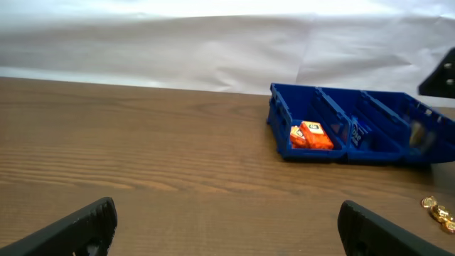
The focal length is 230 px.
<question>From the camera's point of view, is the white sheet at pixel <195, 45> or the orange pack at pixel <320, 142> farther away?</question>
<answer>white sheet</answer>
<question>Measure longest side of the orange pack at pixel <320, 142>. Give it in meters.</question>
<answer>0.053</answer>
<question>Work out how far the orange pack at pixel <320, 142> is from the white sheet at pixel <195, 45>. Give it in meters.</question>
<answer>0.350</answer>
